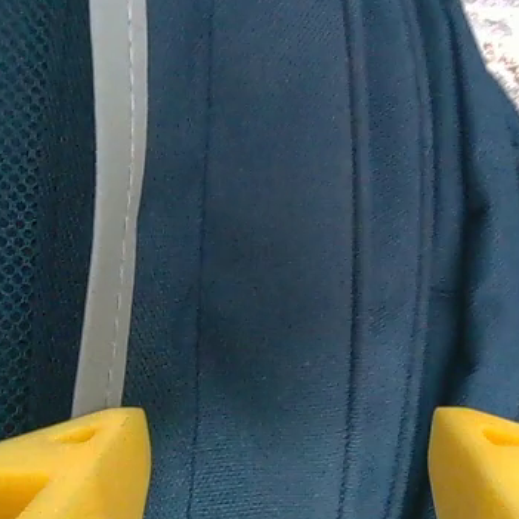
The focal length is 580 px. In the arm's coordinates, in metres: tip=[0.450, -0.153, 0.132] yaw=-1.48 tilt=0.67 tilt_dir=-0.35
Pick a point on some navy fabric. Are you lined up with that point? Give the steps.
Navy fabric: at (289, 163)
Spot straight below the gripper: (259, 421)
Gap right in the image: about 0.006 m
Gap up in the image: about 0.050 m
Image right, in the arm's axes = (cos(yaw), sin(yaw)) = (cos(-1.48), sin(-1.48)) = (0.091, -0.996)
Image up, in the arm's axes = (-sin(yaw), cos(yaw)) = (0.996, 0.091)
Move = gap right * image right + gap up * image up = 0.006 * (0.091, -0.996) + 0.050 * (0.996, 0.091) = (0.050, -0.001) m
Goal = tip + move = (0.450, -0.153) + (0.050, -0.001) = (0.500, -0.154) m
Length of the move = sqrt(0.050^2 + (-0.001)^2) = 0.050 m
Lined up (within 0.02 m)? 0.050 >= 0.02, so no
